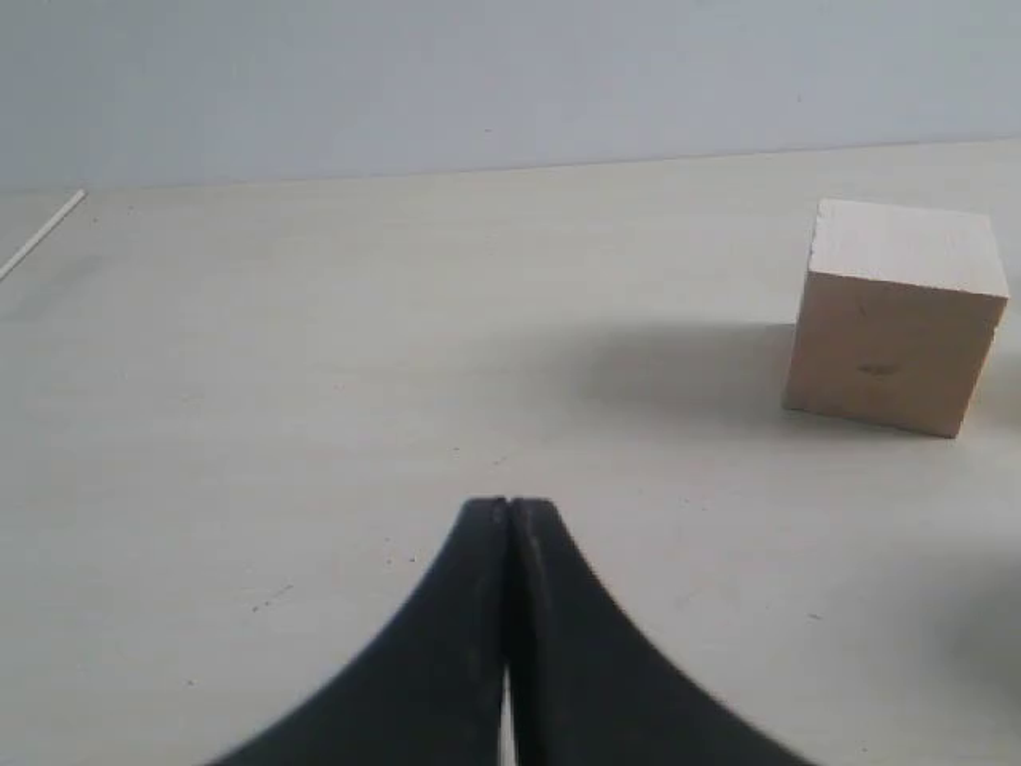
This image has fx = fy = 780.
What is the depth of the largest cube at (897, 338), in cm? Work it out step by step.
Real size ≈ 10.3 cm
Opposite edges: (882, 425), (920, 210)
Size in the image = √((920 − 882)² + (425 − 210)²) = 218 px
Distance = focal length × real size / size in the image = 780 × 10.3 / 218 = 36.9 cm
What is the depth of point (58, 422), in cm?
41.5
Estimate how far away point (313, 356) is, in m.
0.443
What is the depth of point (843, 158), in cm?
60.6
